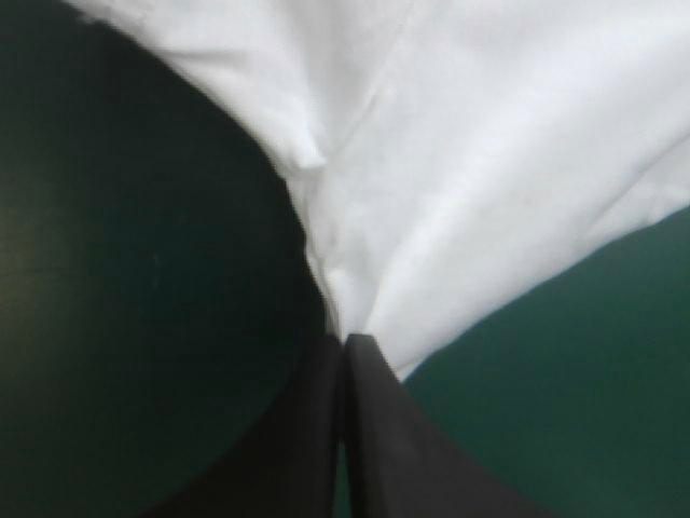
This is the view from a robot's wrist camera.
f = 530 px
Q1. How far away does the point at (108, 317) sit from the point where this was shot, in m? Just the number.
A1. 0.149

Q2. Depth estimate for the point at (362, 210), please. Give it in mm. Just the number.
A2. 150

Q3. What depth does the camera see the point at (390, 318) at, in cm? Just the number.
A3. 15.1

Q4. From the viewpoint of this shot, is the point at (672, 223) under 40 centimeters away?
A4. yes

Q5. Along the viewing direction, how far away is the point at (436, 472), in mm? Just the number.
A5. 68

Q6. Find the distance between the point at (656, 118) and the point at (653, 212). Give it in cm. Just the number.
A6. 3.2

